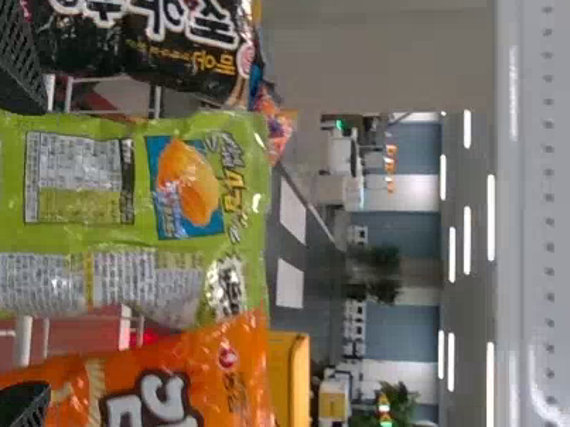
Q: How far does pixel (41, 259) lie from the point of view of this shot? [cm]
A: Estimated at 32.9 cm.
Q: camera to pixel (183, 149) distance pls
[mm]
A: 371 mm.
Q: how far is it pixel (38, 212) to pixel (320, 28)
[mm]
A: My estimate is 1559 mm.
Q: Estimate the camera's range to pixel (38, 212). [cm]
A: Somewhere near 32.8 cm.
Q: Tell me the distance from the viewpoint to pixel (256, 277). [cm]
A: Roughly 40.1 cm from the viewpoint.
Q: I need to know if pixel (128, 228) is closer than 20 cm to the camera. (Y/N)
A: N
